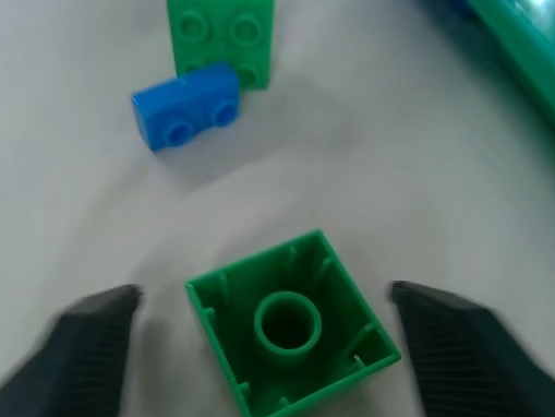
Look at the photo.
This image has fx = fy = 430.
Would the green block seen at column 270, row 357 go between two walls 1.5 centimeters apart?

No

